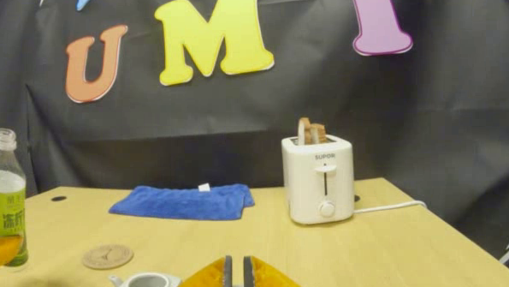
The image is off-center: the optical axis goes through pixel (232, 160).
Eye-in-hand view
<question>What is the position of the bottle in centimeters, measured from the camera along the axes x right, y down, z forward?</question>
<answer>(-25.5, 2.3, 22.6)</answer>
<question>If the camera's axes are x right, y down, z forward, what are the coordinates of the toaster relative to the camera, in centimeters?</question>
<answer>(14.4, 0.7, 48.5)</answer>
